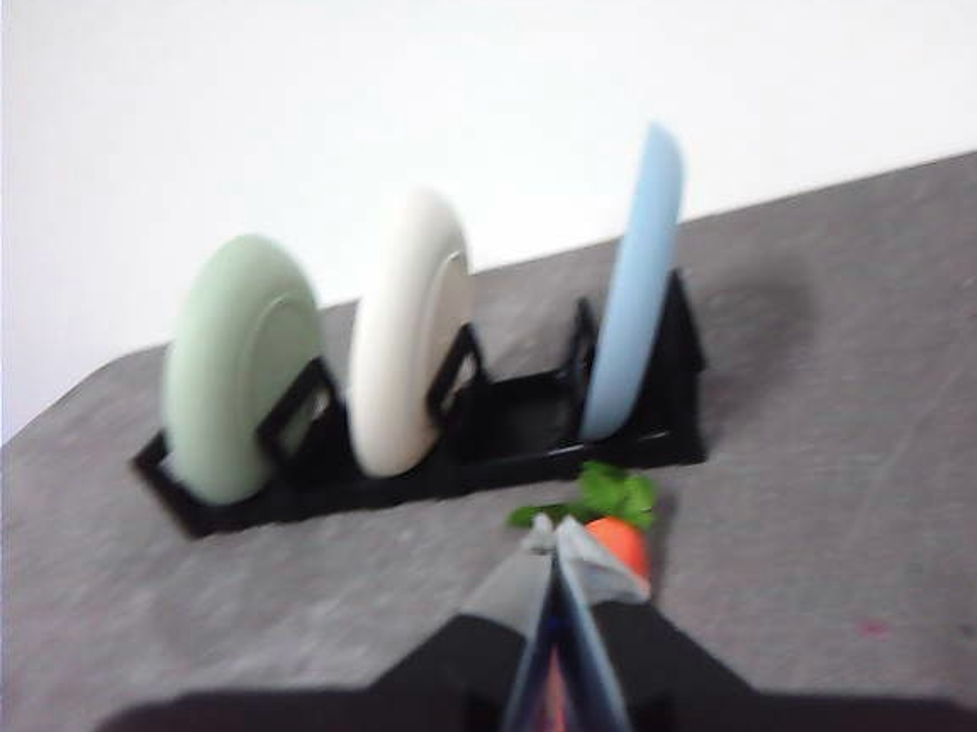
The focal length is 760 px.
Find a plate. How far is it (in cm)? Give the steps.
Location: (246, 338)
Edge pixels: (187, 485), (284, 252)
Size in pixels = √((284 - 187)² + (485 - 252)²) = 252 px
Real size ≈ 17.3 cm
Distance from the camera = focal length · real size / size in pixels = 760 · 17.3 / 252 = 52.2 cm
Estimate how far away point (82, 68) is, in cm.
80.5
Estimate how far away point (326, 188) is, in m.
0.835
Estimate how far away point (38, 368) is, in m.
1.050
